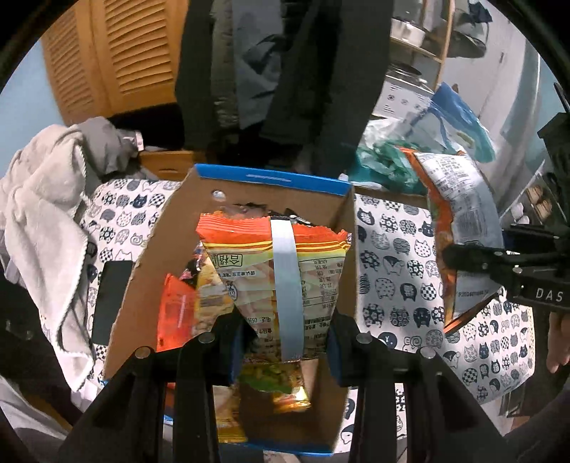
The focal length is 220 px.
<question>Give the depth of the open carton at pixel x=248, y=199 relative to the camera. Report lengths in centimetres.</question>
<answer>32.8</answer>
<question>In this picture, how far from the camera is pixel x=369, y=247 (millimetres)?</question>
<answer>338</answer>
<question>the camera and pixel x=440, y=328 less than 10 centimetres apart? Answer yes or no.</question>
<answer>no</answer>
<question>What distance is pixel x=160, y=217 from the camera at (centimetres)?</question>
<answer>23.0</answer>
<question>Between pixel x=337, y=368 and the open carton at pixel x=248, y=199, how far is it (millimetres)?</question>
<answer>291</answer>
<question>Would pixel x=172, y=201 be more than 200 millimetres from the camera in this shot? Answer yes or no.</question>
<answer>yes</answer>
